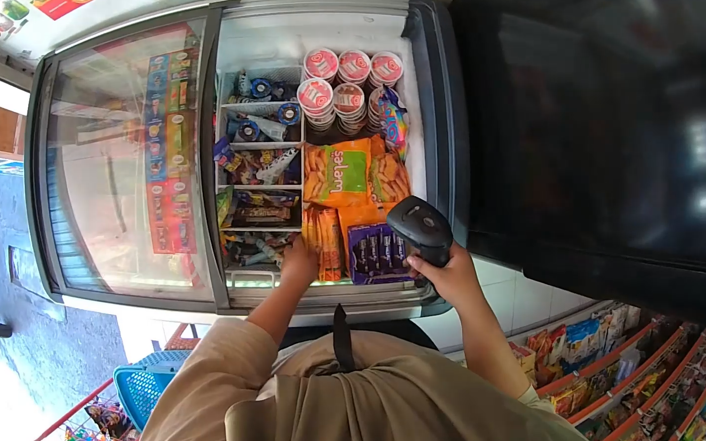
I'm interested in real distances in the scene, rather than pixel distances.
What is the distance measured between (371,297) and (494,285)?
1155 mm

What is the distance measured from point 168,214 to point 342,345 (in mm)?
387

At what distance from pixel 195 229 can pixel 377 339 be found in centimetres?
36.8

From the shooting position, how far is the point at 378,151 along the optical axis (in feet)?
2.31

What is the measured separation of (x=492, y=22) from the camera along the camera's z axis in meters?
0.52

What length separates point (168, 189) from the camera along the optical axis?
1.584 feet

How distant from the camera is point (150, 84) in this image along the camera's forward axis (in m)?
0.45

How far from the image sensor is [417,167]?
1.994 ft

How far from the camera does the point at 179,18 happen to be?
473 mm

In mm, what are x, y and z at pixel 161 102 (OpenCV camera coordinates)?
(-352, -218, 453)

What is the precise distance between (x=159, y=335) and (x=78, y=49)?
1325 mm

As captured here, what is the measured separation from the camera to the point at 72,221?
7.009 feet

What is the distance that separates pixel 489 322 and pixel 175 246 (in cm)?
54.6

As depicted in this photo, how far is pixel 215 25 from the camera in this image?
0.45 m

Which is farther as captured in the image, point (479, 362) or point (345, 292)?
point (345, 292)

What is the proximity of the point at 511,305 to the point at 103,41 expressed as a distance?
2.05 m

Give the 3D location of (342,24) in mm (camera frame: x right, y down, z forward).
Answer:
(-14, -409, 543)

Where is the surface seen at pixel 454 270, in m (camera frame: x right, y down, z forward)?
(0.140, 0.069, 0.402)

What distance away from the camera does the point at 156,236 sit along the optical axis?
19.31 inches

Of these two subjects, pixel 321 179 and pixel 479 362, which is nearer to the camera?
pixel 479 362

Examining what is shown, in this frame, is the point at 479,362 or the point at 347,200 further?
the point at 347,200
